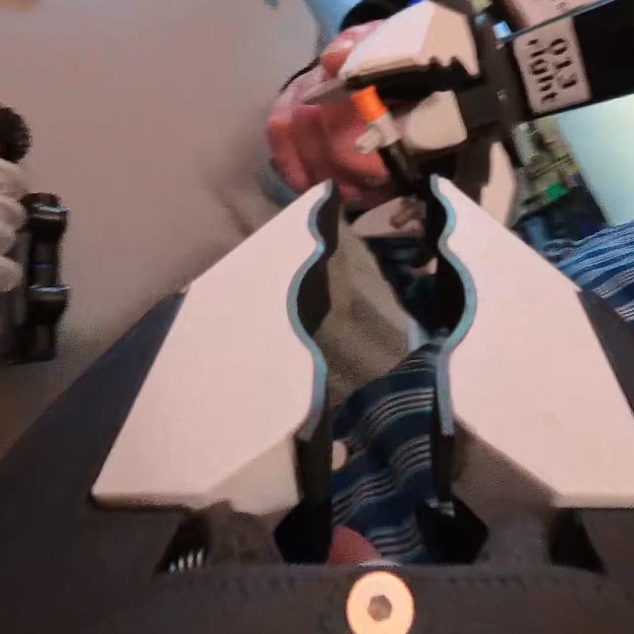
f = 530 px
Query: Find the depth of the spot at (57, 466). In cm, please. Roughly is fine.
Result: roughly 7 cm
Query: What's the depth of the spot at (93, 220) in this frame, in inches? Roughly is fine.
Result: roughly 7 in
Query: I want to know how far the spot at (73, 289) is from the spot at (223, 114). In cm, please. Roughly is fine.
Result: roughly 15 cm
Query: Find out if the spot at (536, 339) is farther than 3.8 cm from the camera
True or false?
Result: true
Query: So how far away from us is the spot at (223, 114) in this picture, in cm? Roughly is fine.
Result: roughly 28 cm
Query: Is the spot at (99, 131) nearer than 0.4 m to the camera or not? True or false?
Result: true
